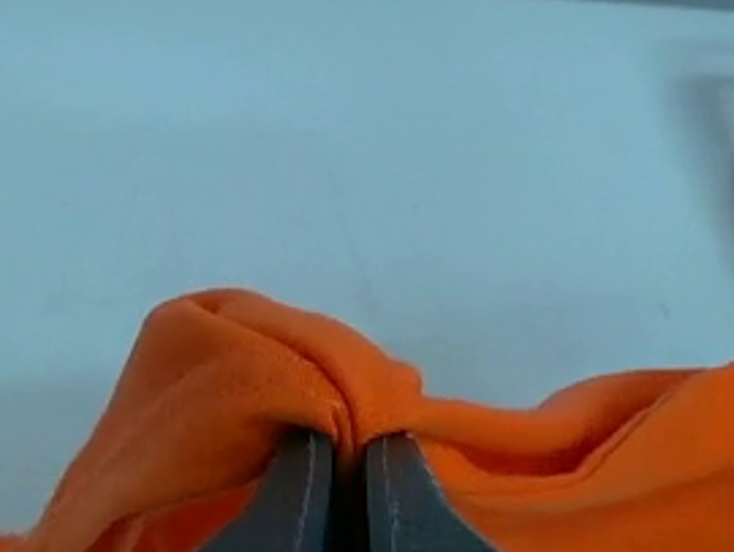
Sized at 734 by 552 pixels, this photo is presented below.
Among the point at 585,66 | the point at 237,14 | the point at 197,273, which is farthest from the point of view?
the point at 585,66

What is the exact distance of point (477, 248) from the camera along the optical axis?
27.05 inches

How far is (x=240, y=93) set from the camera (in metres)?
0.69

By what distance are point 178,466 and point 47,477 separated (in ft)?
1.29

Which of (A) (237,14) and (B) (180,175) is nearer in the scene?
(B) (180,175)

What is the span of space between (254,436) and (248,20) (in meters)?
0.62

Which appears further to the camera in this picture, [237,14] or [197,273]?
[237,14]

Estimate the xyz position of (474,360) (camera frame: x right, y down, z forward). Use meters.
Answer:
(0.064, 0.051, 0.641)

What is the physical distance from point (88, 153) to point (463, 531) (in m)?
0.56

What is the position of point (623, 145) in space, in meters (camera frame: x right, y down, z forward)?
(0.186, -0.094, 0.779)

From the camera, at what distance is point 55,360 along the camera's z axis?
553 mm

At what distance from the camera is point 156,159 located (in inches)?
25.28

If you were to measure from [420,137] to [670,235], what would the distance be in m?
0.19

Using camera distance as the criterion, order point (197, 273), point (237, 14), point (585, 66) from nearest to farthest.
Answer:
point (197, 273)
point (237, 14)
point (585, 66)

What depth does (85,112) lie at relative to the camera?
2.110 feet

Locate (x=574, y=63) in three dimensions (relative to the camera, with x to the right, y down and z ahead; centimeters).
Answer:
(15.6, -15.9, 81.0)

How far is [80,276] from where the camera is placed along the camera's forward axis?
1.916 feet

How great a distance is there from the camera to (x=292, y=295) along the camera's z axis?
0.62 metres

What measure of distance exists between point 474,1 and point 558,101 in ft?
0.34

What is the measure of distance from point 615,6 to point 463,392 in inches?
15.54

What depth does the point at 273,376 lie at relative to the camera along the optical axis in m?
0.14

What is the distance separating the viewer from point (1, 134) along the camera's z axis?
0.61 metres

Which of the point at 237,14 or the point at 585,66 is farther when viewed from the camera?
the point at 585,66
